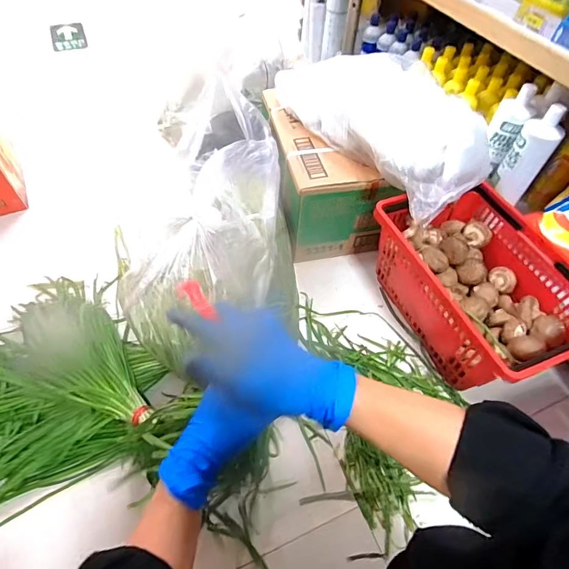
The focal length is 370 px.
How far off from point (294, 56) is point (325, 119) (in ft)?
2.301

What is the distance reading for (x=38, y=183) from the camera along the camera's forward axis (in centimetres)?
113.3

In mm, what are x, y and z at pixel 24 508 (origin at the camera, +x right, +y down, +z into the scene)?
(-442, 382, 626)

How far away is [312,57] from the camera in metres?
1.328

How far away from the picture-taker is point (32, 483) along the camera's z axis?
63.3 centimetres

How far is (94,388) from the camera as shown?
657mm

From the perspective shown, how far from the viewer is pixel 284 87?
90.8cm

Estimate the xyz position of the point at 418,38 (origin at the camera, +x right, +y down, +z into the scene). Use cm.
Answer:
(34.5, -63.4, 94.8)

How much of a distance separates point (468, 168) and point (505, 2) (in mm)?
340

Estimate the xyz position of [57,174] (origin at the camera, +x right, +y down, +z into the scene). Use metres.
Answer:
(-0.730, -0.354, 1.183)

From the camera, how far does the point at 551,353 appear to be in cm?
71.0

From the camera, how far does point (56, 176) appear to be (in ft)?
3.854

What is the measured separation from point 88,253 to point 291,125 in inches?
23.94

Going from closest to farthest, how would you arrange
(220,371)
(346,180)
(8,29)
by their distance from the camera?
(220,371), (346,180), (8,29)

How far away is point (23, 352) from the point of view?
0.765 metres

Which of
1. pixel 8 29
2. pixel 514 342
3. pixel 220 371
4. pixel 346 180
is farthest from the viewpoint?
pixel 8 29

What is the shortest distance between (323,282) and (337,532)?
0.515 meters

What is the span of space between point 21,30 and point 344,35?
5.046 ft

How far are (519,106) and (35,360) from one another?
111.3 centimetres

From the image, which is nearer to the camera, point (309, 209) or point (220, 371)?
point (220, 371)

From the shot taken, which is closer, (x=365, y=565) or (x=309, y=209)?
(x=365, y=565)

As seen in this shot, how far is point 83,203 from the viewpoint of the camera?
3.514ft

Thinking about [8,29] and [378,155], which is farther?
[8,29]
